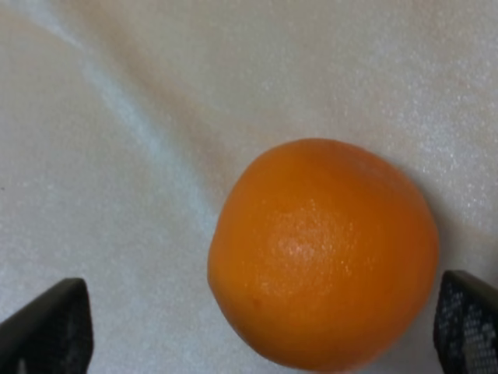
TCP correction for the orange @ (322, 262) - 1.9 cm to the right, then 0.2 cm up
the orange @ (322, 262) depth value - 13.5 cm
